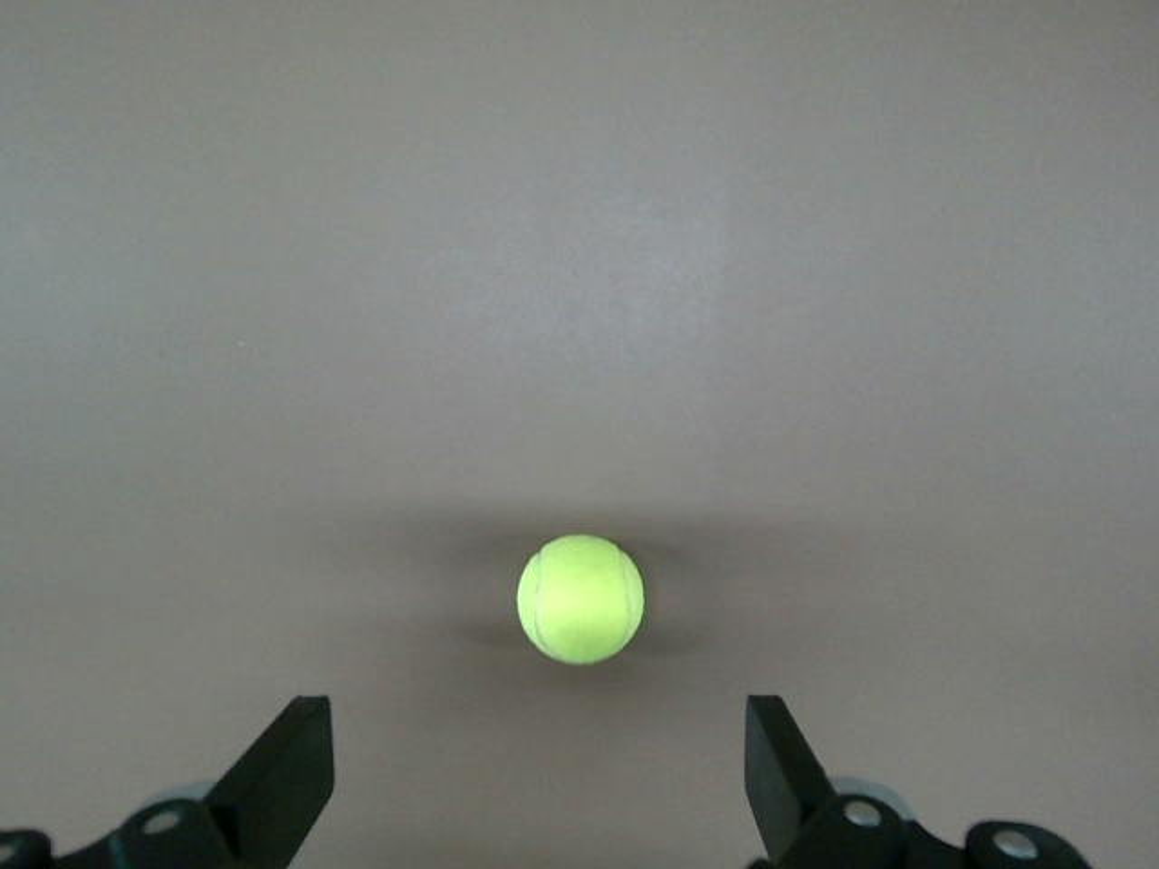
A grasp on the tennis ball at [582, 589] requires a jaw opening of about 0.06 m.
